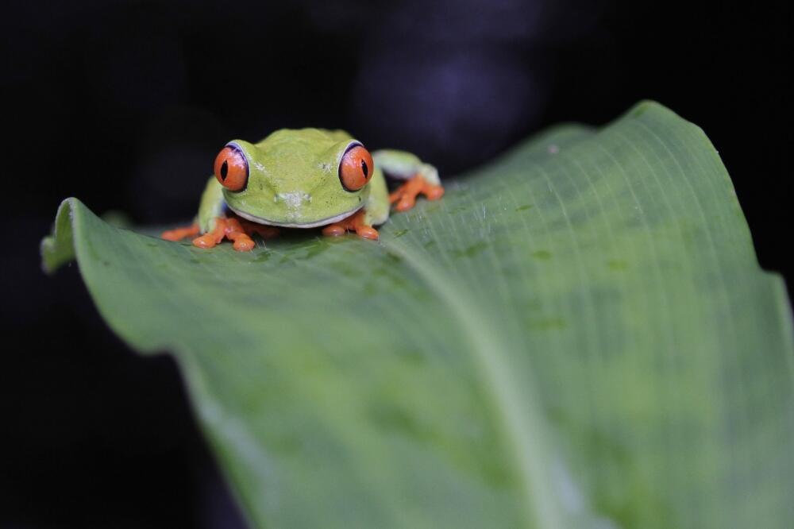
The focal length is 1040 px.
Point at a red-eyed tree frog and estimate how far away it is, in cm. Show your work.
Position in the image: (305, 188)
Edge pixels: (162, 236), (436, 171)
Size in the image = sqrt((436 - 162)^2 + (236 - 171)^2) = 282 px
Real size: about 3.8 cm
Distance = focal length * real size / size in the image = 1040 * 3.8 / 282 = 14.0 cm
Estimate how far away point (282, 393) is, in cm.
9.3
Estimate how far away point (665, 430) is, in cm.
9.5
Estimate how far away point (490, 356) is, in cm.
9.7
